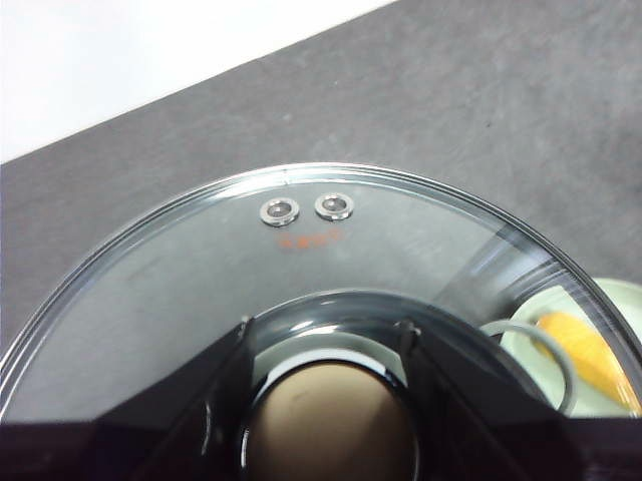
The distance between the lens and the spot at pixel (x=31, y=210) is 54.0cm.
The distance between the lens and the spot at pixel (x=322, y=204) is 18.9cm.
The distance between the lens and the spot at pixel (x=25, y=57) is 50.1cm.
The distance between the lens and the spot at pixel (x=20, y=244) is 51.5cm.
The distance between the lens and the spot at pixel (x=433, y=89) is 61.8cm.
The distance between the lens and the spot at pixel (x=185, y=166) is 56.5cm.
